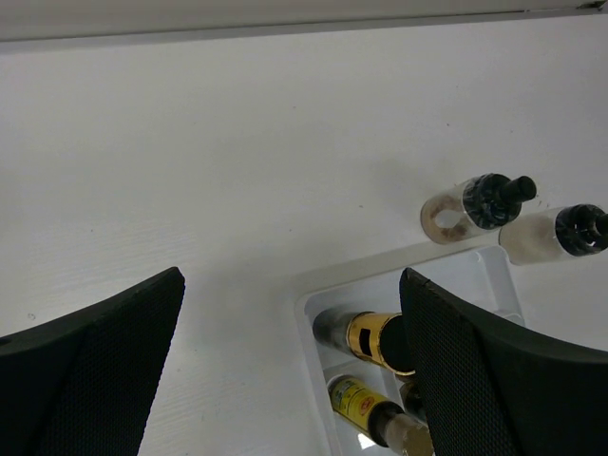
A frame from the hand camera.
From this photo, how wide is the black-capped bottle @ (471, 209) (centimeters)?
5.9 centimeters.
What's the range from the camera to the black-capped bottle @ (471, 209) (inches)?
15.5 inches.
